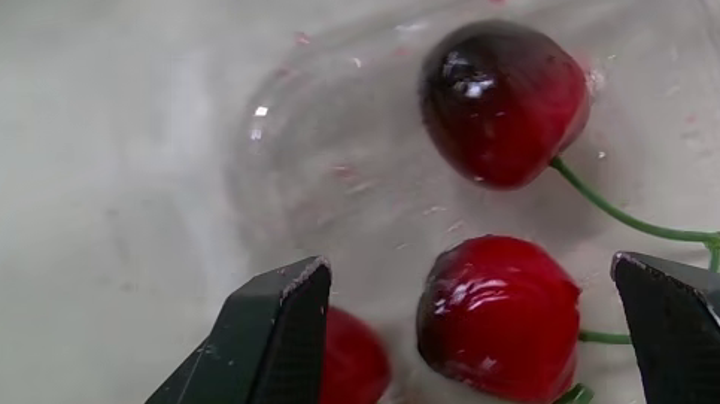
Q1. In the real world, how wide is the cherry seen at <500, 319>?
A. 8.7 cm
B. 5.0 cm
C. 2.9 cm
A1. C

